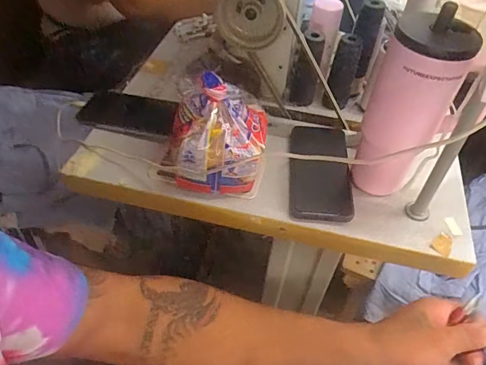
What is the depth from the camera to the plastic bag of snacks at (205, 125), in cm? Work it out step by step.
Edges: (215, 73), (180, 188)
Actual size across the line of sight ≈ 15.3 cm
Size in pixels = √((215 − 180)² + (188 − 73)²) = 120 px
Focal length ≈ 400 px
Depth = focal length × actual size ÷ size in pixels = 400 × 15.3 ÷ 120 = 51.0 cm
